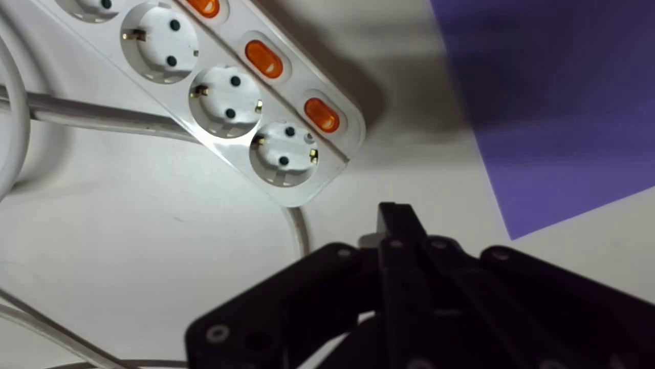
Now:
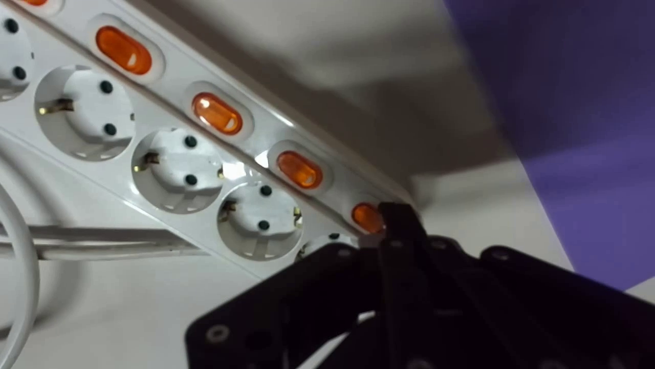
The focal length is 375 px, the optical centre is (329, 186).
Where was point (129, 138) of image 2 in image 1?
[120, 11]
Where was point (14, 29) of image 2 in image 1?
out of view
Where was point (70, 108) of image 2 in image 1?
out of view
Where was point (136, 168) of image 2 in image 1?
[123, 34]
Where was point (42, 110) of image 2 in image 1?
out of view
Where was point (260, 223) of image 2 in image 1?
[228, 109]
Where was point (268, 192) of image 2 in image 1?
[238, 82]
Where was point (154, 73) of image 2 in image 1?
out of view
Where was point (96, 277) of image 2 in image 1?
[80, 148]
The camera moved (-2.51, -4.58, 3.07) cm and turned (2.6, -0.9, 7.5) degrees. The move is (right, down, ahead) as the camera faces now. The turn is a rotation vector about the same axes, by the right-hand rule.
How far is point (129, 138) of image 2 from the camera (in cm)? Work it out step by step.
In image 1: (120, 11)
Lens distortion: small
Without the rotation = (120, 11) rotated by (-2.6, 0.9, -7.5) degrees = (112, 60)
Shift in y = 60 - 138 = -78 px
Pixels from centre = 60 - 186 = -126 px
Depth = (focal length * move down - pixels from centre * move ahead) / shift = (375 * (-4.58) - (-126) * 3.07) / (-78) = (-1717.5 - (-386.82)) / (-78) = -1330.68 / (-78) = 17.1 cm
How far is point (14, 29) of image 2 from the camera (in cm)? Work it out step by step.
In image 1: out of view, so can't triangulate
Estimated depth ≈ 15.8 cm
